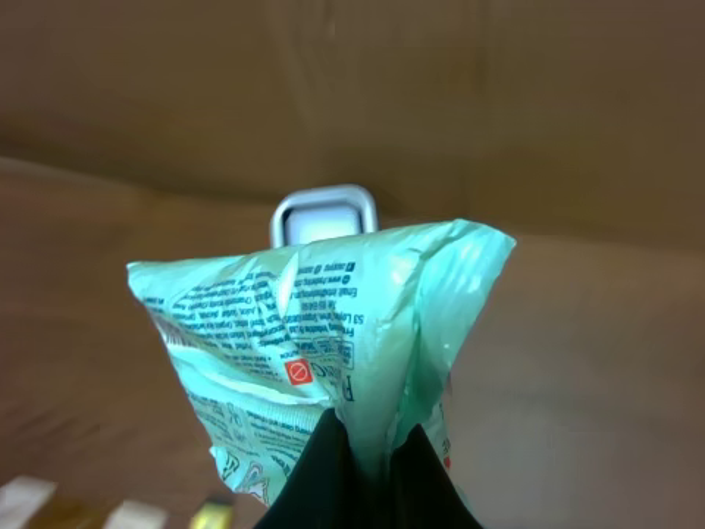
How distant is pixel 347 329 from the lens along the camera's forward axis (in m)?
0.078

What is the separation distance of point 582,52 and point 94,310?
0.504 m

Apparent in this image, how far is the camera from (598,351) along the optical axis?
1.306 ft

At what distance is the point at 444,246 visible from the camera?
79mm

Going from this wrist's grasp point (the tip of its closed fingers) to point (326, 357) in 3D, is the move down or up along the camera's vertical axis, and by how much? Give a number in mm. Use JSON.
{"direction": "up", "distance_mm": 18}

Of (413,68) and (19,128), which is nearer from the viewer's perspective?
(413,68)

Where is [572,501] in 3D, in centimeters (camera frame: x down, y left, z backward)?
(18.2, -16.9, -35.5)

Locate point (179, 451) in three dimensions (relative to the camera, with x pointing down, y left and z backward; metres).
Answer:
(0.166, 0.152, -0.429)

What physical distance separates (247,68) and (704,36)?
0.303m

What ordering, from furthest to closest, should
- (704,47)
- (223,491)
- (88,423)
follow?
(88,423), (223,491), (704,47)

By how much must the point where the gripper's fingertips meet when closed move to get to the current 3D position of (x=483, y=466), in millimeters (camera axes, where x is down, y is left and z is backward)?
(128, -101, -282)

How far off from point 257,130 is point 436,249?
0.393 metres

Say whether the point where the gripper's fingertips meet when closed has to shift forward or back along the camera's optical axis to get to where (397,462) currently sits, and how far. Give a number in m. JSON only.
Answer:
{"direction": "back", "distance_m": 0.023}

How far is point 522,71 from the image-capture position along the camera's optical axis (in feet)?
1.012

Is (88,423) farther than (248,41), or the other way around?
(88,423)

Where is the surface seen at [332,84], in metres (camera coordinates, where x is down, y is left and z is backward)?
(-0.137, 0.014, -0.363)

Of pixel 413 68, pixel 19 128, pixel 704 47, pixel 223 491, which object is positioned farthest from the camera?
pixel 19 128

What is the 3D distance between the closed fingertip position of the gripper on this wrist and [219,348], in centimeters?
3.8

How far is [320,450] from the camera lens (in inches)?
2.95

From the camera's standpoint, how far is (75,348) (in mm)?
496

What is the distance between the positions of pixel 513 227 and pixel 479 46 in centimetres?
21.1

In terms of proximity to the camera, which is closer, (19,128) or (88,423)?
(88,423)

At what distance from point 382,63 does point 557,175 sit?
0.176 metres

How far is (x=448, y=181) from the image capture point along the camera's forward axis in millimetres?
434

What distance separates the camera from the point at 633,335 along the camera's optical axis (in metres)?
0.398

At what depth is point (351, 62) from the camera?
33.9 centimetres

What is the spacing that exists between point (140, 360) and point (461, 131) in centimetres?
37.0
